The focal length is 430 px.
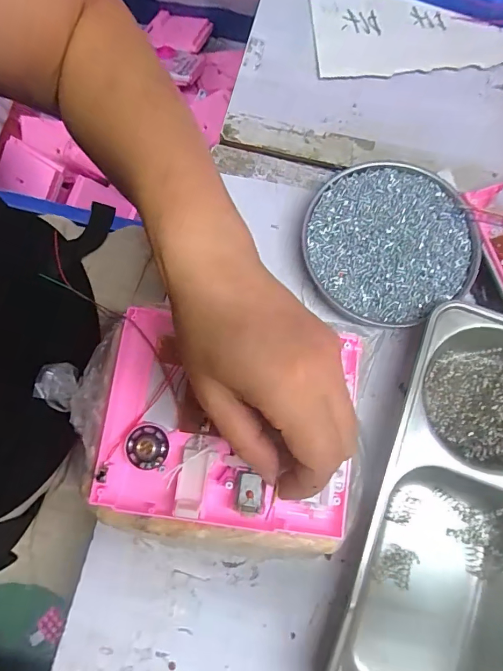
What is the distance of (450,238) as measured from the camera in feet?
1.104

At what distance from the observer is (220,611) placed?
0.297 m

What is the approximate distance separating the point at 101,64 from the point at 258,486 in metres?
0.274

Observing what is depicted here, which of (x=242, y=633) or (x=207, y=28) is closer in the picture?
(x=242, y=633)

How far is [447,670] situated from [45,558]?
0.326m

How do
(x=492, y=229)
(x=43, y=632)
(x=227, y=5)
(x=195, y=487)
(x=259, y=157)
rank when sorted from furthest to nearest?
(x=227, y=5) → (x=43, y=632) → (x=259, y=157) → (x=492, y=229) → (x=195, y=487)

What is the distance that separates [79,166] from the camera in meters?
0.851

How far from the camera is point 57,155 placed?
0.897 m

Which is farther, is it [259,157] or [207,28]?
[207,28]

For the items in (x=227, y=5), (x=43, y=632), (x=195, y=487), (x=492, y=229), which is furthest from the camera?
(x=227, y=5)

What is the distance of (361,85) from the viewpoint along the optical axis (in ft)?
1.248

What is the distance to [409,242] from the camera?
34.0 centimetres

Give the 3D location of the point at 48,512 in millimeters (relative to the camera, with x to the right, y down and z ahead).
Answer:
(-176, 153, 369)

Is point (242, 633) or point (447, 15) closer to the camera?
point (242, 633)

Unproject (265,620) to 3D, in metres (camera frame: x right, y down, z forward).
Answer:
(0.010, 0.198, 0.297)

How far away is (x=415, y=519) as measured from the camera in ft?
1.003

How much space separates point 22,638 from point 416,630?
0.950m

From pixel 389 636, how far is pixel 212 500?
152mm

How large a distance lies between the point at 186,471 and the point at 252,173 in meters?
0.251

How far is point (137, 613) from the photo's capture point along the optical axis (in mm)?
295

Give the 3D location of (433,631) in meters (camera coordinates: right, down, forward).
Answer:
(0.123, 0.200, 0.289)

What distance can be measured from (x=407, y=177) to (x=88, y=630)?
1.356 ft

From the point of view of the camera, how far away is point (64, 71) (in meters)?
0.254
